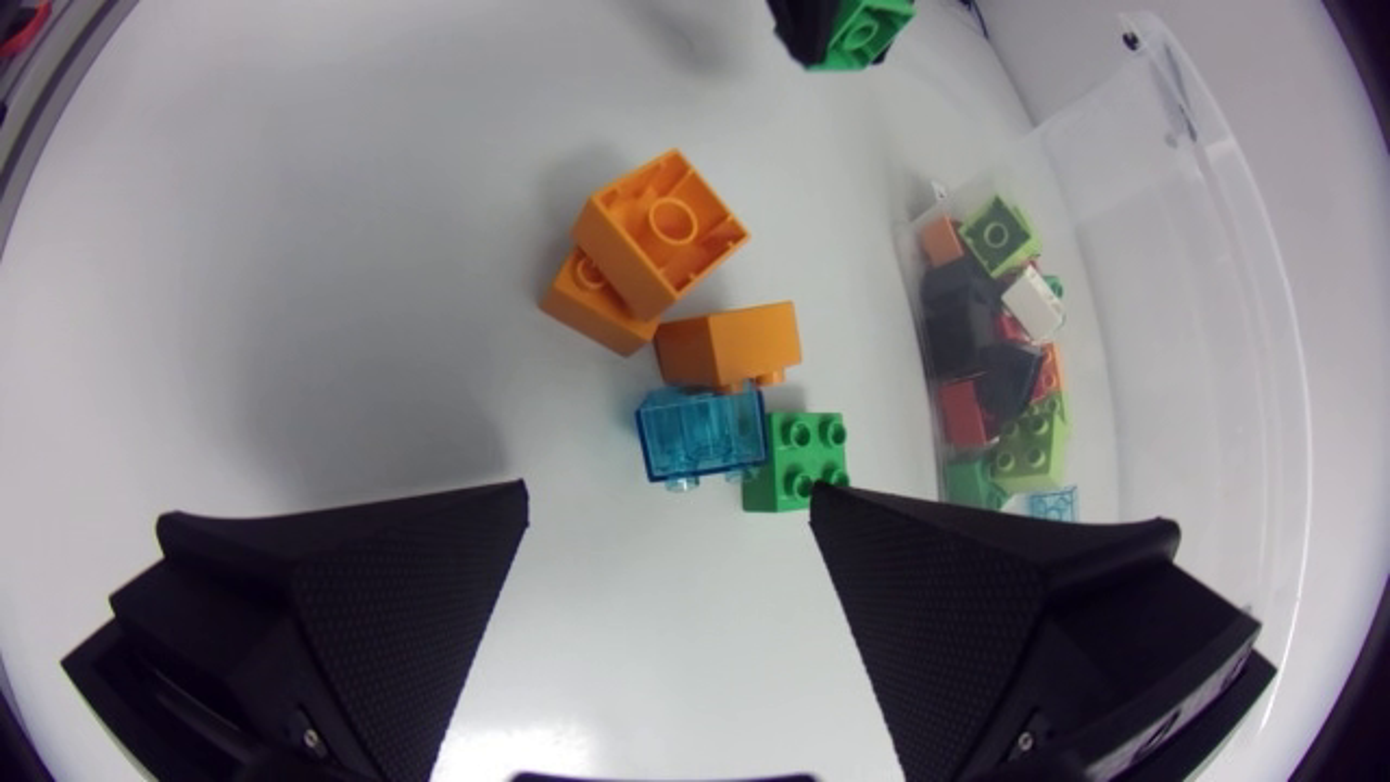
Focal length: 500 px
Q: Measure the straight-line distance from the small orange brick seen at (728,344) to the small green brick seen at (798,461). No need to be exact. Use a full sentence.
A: The distance from the small orange brick seen at (728,344) to the small green brick seen at (798,461) is 2in.
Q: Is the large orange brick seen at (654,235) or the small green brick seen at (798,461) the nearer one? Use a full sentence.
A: Of the two, the large orange brick seen at (654,235) and the small green brick seen at (798,461), the one nearest the camera is the large orange brick.
